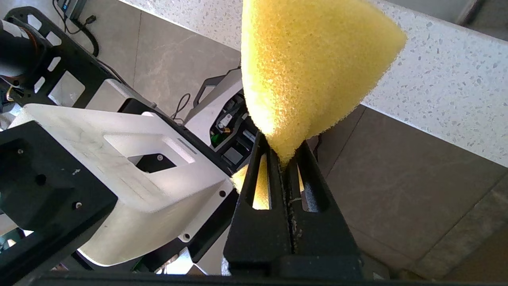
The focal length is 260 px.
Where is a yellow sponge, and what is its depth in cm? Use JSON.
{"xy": [322, 45], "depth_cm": 8.3}
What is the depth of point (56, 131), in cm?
20.8
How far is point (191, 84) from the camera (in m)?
1.52
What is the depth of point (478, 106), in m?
0.24
